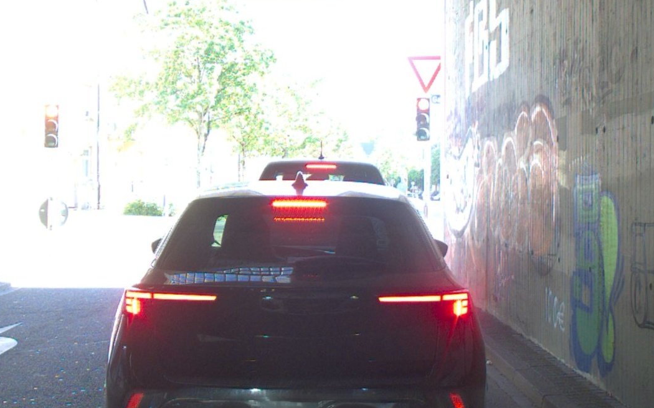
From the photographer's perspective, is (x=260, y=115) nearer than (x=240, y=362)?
No

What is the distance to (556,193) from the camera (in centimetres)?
883

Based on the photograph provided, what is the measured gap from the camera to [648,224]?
257 inches

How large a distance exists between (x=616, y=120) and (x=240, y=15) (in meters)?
52.4

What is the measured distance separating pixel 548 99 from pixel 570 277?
1.65m

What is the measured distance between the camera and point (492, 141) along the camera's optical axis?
11743mm

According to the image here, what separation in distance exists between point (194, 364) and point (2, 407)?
3218mm

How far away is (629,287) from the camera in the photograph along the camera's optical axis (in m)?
6.87

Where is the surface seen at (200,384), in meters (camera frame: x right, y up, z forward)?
(-0.53, -0.72, 4.23)

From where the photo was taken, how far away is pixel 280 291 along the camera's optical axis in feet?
14.0

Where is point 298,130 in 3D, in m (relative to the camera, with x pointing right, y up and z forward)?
(-2.17, 5.36, 76.46)

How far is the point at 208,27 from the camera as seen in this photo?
54.1 meters

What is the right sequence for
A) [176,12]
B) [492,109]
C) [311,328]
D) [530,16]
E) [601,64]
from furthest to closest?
[176,12] → [492,109] → [530,16] → [601,64] → [311,328]

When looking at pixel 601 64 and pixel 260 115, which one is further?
pixel 260 115

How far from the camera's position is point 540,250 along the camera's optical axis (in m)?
9.43

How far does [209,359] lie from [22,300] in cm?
982

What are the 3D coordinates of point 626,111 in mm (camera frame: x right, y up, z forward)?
(2070, 614, 6910)

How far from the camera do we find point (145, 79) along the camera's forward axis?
57060 millimetres

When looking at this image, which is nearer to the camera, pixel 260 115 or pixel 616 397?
pixel 616 397

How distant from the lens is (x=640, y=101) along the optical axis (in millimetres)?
6598

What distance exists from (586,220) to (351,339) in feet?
13.4

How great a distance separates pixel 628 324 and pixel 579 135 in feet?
5.90

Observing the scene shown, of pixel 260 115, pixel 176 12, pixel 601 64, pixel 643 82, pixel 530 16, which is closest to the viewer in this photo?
pixel 643 82
